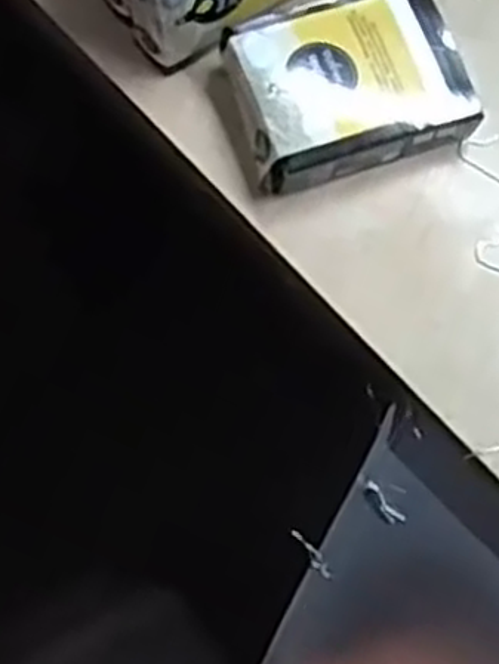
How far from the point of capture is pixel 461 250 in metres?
0.33

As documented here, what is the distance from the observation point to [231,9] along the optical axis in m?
0.32

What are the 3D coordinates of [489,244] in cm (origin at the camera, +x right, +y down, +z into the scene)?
(8.0, -2.9, 32.8)

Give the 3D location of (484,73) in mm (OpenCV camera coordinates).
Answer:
(83, -91, 344)

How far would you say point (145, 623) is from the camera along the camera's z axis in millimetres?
490

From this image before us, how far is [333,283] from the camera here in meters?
0.33

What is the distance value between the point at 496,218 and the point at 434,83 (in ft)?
0.17

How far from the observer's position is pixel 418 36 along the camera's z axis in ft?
1.06

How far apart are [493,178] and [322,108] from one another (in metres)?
0.07

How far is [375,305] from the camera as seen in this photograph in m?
0.33

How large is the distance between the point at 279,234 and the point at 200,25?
0.07 m

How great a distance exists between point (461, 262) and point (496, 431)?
57mm

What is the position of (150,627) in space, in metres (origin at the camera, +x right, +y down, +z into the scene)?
(-0.047, 0.142, 0.490)

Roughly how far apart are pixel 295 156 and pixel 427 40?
6.2cm

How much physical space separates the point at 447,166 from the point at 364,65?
0.05 meters

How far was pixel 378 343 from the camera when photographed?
0.32 metres

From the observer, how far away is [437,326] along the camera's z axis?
0.32 meters

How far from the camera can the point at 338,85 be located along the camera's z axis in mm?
315
